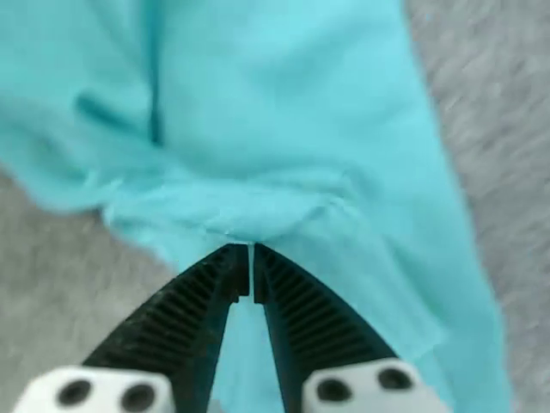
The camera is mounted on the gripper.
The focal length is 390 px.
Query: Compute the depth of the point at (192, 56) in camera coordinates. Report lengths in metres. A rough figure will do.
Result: Approximately 0.13 m.
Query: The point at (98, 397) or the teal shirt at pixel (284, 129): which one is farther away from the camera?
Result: It's the teal shirt at pixel (284, 129).
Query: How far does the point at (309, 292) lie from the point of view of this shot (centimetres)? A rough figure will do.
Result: The depth is 11 cm.
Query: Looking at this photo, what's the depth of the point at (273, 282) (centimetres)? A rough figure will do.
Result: I'd say 11 cm.
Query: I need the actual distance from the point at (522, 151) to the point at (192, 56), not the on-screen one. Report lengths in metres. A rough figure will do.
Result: It comes to 0.12 m.
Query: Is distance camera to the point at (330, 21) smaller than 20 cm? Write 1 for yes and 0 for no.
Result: 1
